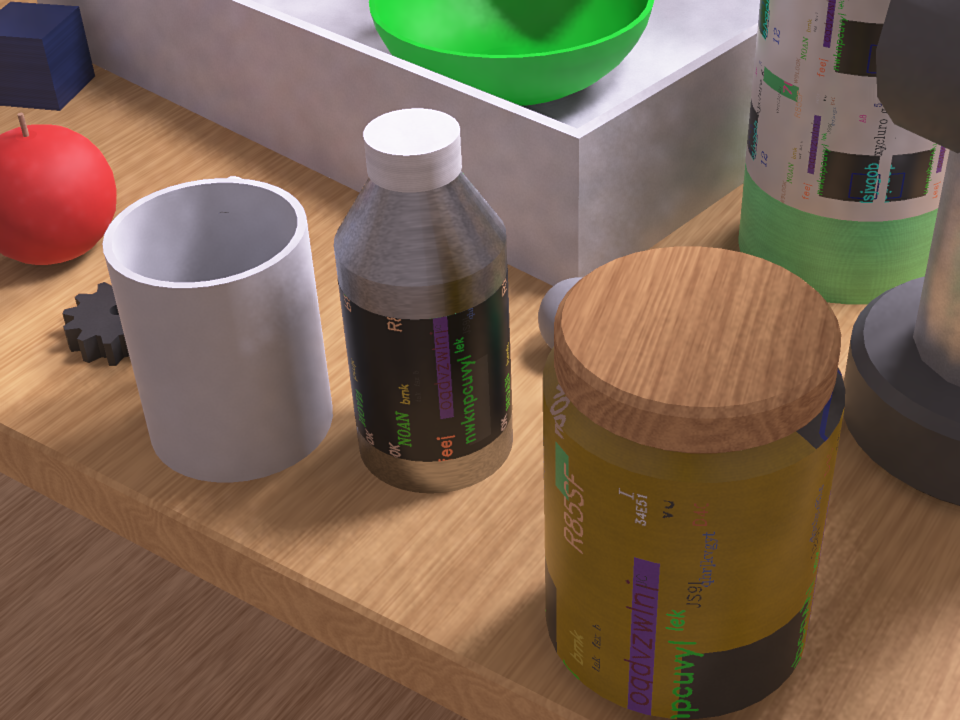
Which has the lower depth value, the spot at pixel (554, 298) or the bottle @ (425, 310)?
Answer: bottle @ (425, 310)
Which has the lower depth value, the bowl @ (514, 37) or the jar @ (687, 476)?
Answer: jar
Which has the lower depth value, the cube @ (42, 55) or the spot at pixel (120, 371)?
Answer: spot at pixel (120, 371)
